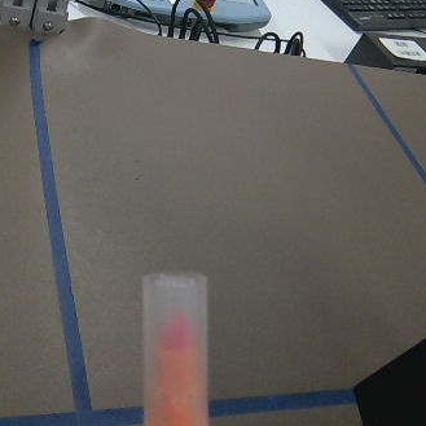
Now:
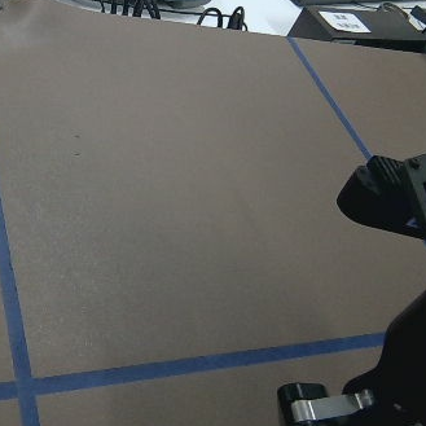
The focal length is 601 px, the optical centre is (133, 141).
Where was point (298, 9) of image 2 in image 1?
[356, 35]
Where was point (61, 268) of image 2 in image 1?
[121, 296]
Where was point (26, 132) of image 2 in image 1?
[87, 155]
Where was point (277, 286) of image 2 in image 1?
[341, 325]
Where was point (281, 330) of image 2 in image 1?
[346, 372]
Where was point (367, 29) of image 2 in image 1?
out of view
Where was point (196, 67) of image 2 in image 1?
[255, 93]
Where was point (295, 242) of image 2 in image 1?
[360, 279]
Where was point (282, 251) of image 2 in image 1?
[346, 288]
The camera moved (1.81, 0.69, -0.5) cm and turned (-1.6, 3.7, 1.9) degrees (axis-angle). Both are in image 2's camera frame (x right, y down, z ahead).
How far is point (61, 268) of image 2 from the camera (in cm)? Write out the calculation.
Match in image 1: (121, 296)
Lens distortion: small
Corrected for the turn = (121, 296) rotated by (1.6, -3.7, -1.9) degrees = (87, 280)
Parallax in x = 87 − 61 = 26 px
Pixels from centre = 87 − 133 = -46 px
Depth = (focal length × move right − pixels from centre × move ahead) / parallax = (601 × 1.81 − (-46) × (-0.5)) / 26 = (1087.81 − 23) / 26 = 1064.81 / 26 = 41.0 cm
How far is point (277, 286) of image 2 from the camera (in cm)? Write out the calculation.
Match in image 1: (341, 325)
Lens distortion: small
Corrected for the turn = (341, 325) rotated by (1.6, -3.7, -1.9) degrees = (302, 297)
Parallax in x = 302 − 277 = 25 px
Pixels from centre = 302 − 133 = 169 px
Depth = (focal length × move right − pixels from centre × move ahead) / parallax = (601 × 1.81 − 169 × (-0.5)) / 25 = (1087.81 − (-84.5)) / 25 = 1172.31 / 25 = 46.9 cm
